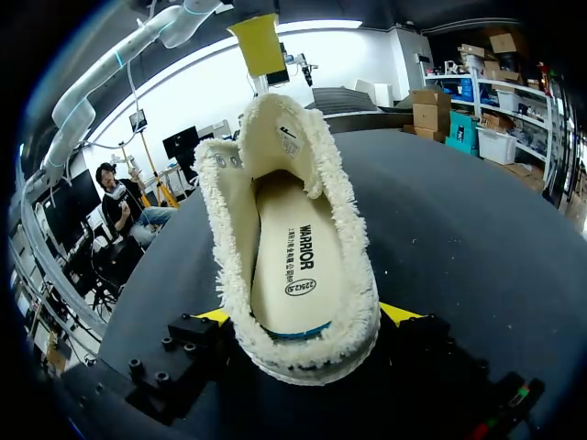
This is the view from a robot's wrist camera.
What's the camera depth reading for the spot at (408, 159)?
As far as I can tell, the spot at (408, 159) is 309mm from the camera.
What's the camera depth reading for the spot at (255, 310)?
As far as I can tell, the spot at (255, 310) is 85mm from the camera.
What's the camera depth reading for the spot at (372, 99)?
As far as I can tell, the spot at (372, 99) is 2426mm from the camera.
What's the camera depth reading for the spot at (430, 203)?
As far as I can tell, the spot at (430, 203) is 181mm from the camera.
